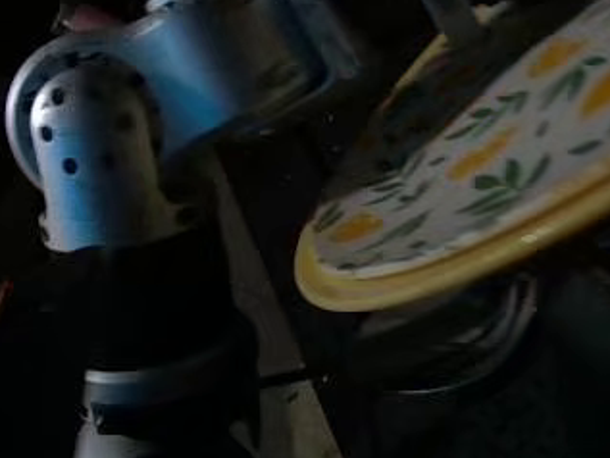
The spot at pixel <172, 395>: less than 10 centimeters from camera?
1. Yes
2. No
2
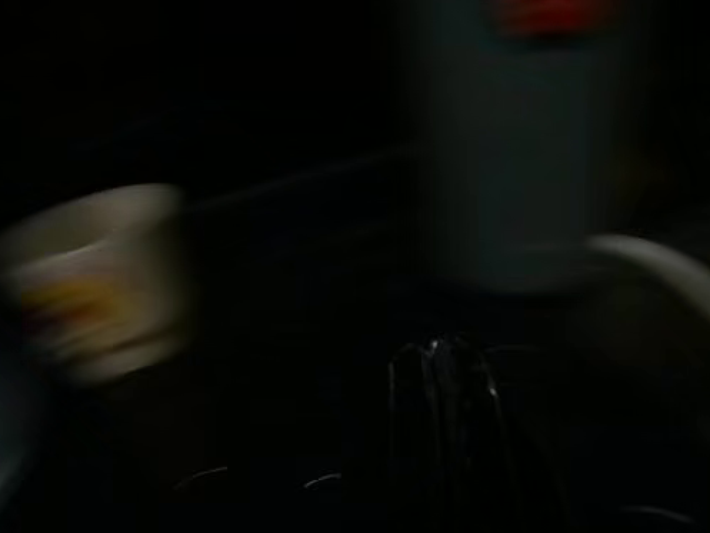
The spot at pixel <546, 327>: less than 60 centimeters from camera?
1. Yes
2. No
1
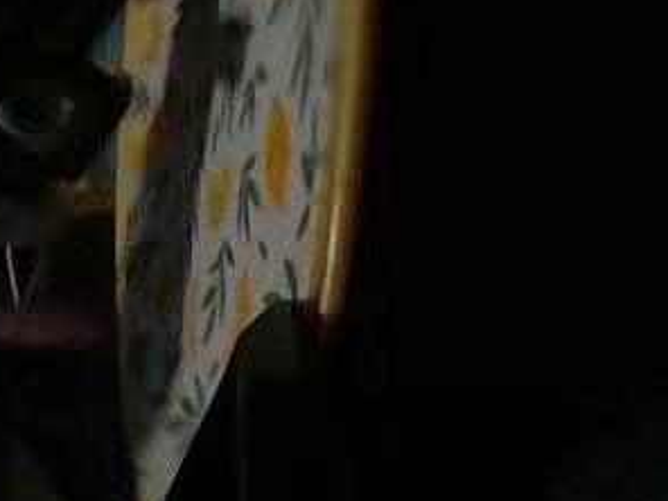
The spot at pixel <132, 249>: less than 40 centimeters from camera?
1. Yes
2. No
1
